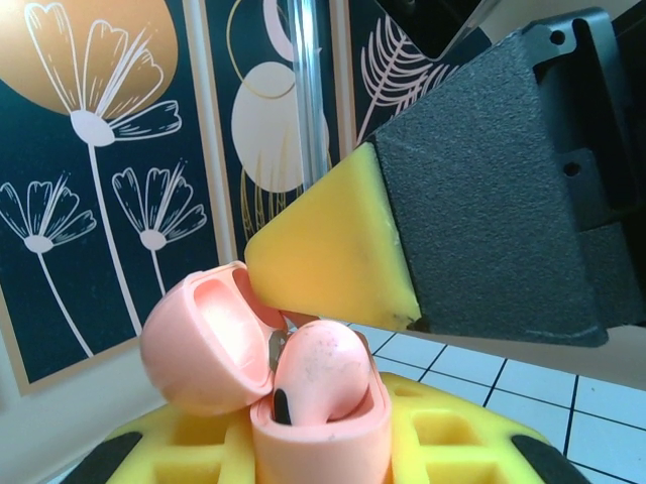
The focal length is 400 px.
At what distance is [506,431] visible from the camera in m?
0.064

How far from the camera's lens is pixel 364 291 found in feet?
0.235

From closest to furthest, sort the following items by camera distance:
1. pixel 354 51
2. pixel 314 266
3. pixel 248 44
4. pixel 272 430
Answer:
pixel 272 430
pixel 314 266
pixel 248 44
pixel 354 51

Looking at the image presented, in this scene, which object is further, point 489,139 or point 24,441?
point 24,441

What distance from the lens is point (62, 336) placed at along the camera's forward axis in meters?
0.505

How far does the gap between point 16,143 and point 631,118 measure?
0.560 m

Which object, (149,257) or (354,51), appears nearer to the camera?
(149,257)

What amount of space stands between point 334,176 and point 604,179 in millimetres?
52

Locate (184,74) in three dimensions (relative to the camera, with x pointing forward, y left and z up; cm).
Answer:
(61.5, 21.2, 26.4)

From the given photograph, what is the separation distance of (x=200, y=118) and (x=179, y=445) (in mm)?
653

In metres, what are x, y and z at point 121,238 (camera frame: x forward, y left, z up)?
(0.557, 0.280, 0.008)

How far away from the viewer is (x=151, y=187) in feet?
1.926

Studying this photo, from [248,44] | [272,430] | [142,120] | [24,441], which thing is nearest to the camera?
[272,430]

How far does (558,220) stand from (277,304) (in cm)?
5.5

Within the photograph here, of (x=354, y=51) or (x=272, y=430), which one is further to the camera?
(x=354, y=51)

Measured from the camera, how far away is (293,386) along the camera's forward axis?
0.194 feet

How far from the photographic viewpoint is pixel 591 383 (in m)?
0.575

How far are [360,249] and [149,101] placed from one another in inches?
23.62

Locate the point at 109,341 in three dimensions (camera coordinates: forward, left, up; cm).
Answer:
(55.4, 29.6, -13.6)

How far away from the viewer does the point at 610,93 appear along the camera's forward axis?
7.3cm

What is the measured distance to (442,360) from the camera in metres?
0.667

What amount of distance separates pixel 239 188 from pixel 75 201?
0.281 m

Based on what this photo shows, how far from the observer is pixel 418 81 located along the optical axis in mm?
710
